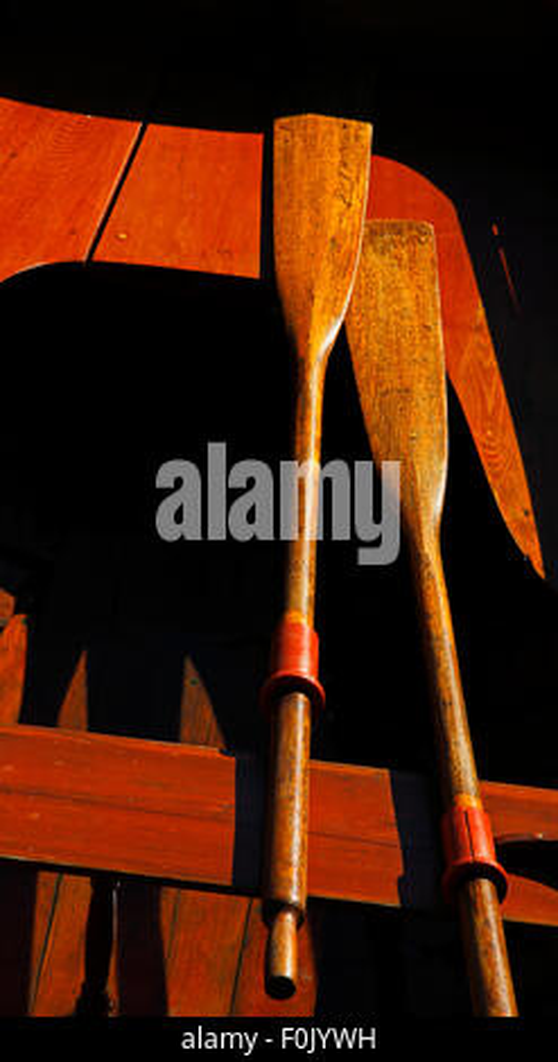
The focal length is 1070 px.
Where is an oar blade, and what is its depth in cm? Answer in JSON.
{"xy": [403, 360], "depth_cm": 179.5}
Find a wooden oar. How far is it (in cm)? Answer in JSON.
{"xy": [310, 333], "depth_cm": 172.6}
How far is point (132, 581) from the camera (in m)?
2.259
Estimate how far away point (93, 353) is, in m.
2.052
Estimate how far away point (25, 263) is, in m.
1.782
